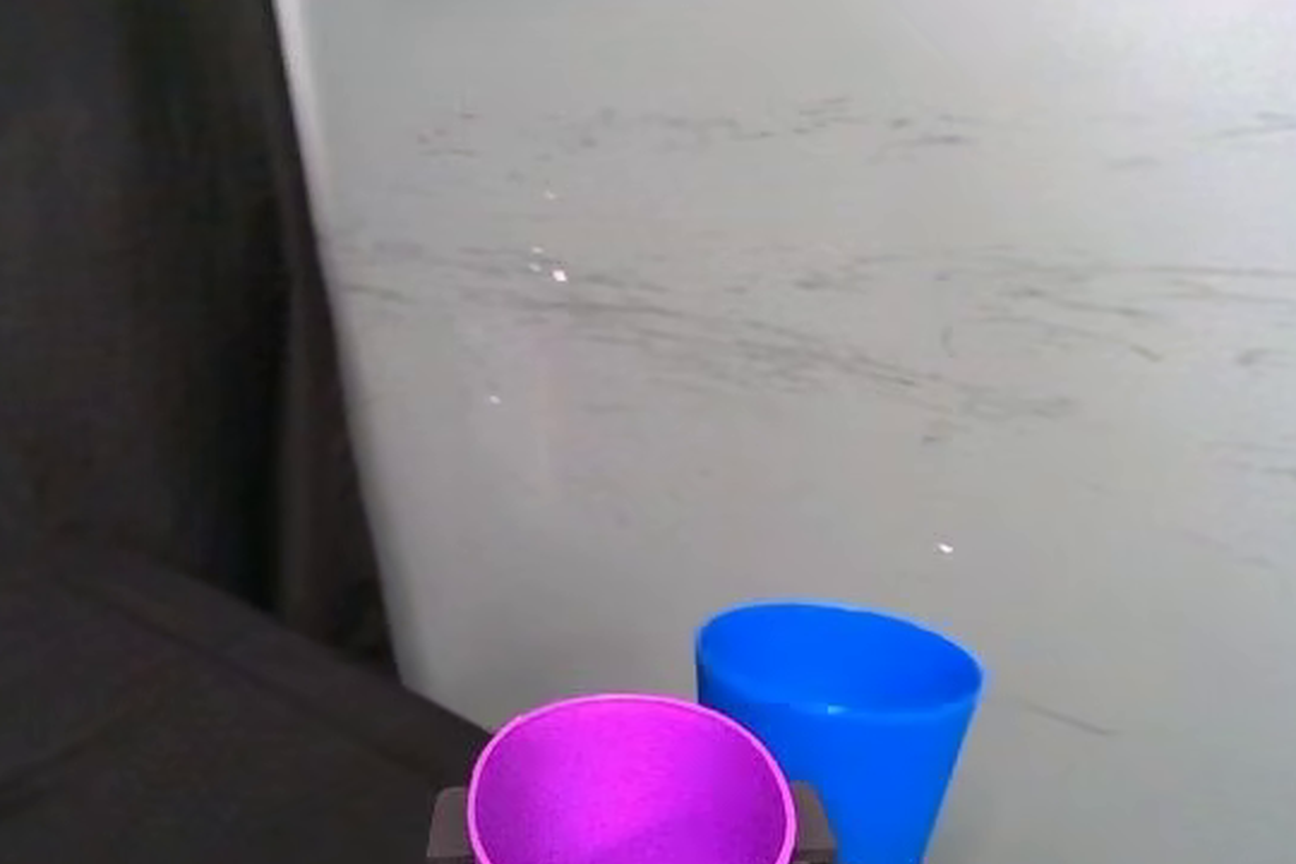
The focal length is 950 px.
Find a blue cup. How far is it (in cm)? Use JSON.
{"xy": [877, 666], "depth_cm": 24.2}
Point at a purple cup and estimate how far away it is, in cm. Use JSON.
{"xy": [632, 817], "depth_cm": 17.4}
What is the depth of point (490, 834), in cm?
16.1
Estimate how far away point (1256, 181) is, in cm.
42.0
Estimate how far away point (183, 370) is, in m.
0.83
